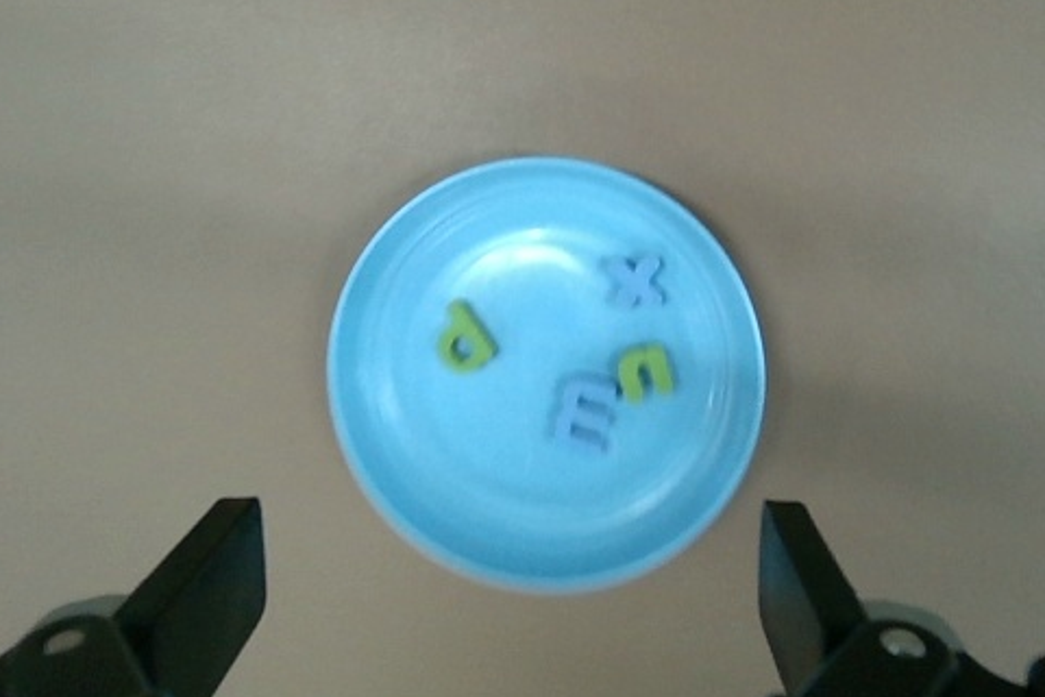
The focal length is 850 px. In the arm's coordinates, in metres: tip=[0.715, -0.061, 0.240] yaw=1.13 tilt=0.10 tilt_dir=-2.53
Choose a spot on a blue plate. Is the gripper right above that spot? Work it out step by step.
Blue plate: pixel (545, 373)
Where the gripper would land: (587, 340)
Error right in the image ~ -0.021 m
Error up in the image ~ -0.016 m
Image right, in the arm's axes = (cos(yaw), sin(yaw)) = (cos(1.13), sin(1.13)) = (0.427, 0.904)
Image up, in the arm's axes = (-sin(yaw), cos(yaw)) = (-0.904, 0.427)
Move = error right * image right + error up * image up = -0.021 * (0.427, 0.904) + (-0.016) * (-0.904, 0.427) = (0.005, -0.026) m
Target = tip + move = (0.715, -0.061) + (0.005, -0.026) = (0.720, -0.087) m
Length of the move = sqrt(0.005**2 + (-0.026)**2) = 0.026 m
Lined up (within 0.02 m)? 0.026 >= 0.02, so no
